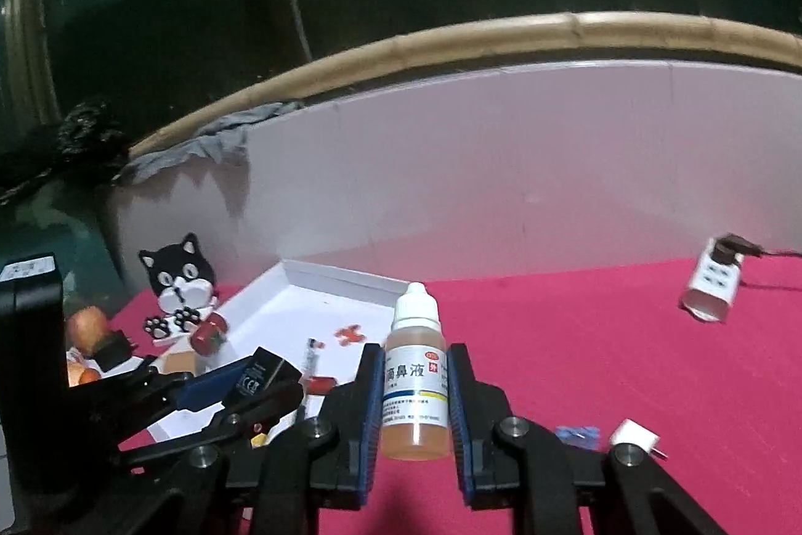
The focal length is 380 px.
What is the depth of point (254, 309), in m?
0.51
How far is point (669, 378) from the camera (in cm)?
26.9
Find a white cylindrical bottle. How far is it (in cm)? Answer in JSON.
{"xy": [416, 365], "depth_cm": 10.9}
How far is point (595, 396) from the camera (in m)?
0.28
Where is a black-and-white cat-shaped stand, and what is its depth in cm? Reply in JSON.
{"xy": [183, 279], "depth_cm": 52.8}
